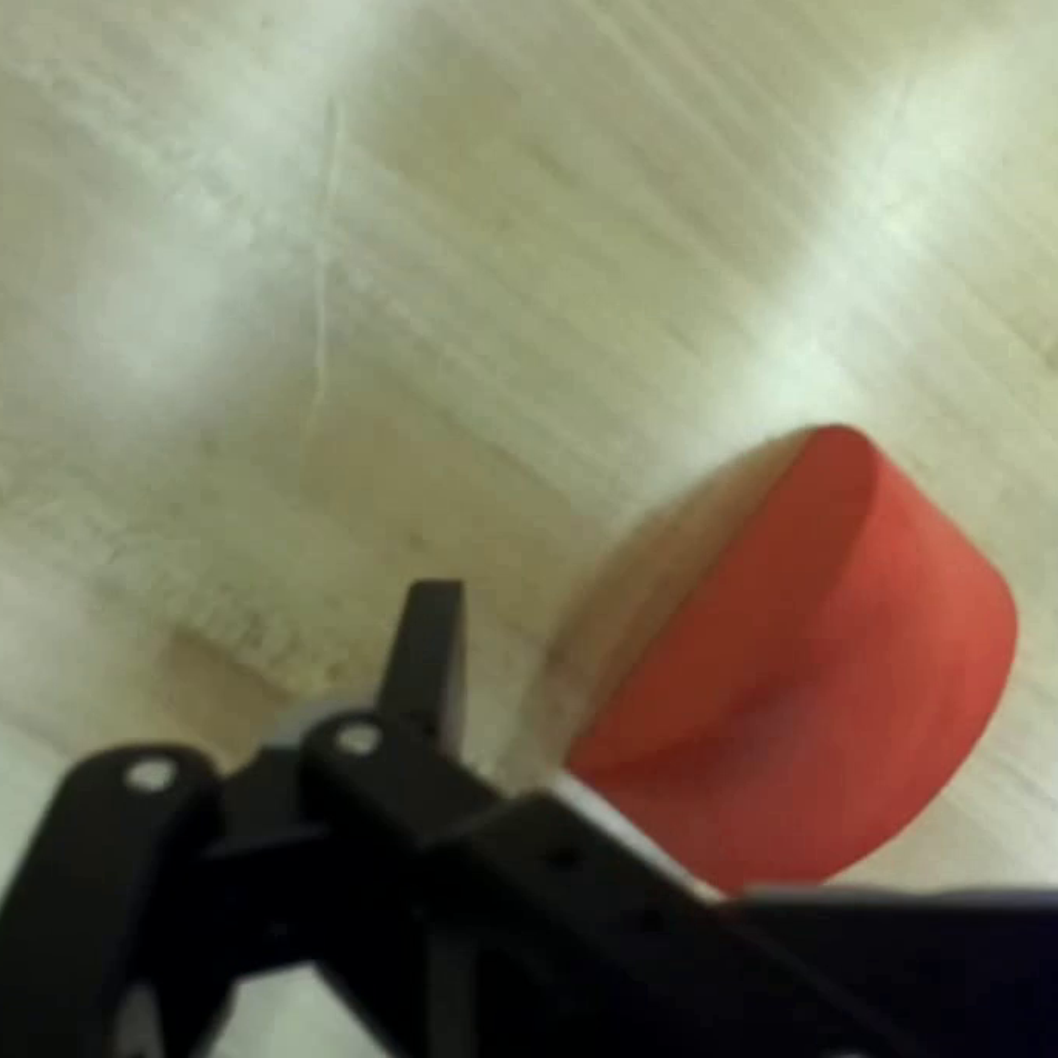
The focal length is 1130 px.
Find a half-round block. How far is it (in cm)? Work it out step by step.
Location: (841, 674)
Endpoints: (692, 588), (944, 784)
Apparent span = √((944 − 692)² + (784 − 588)²) = 319 px
Real span ≈ 5.4 cm
Distance = focal length × real span ÷ apparent span = 1130 × 5.4 ÷ 319 = 19.1 cm
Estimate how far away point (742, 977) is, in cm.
7.5
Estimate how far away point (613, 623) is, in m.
0.21
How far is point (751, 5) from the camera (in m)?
0.21
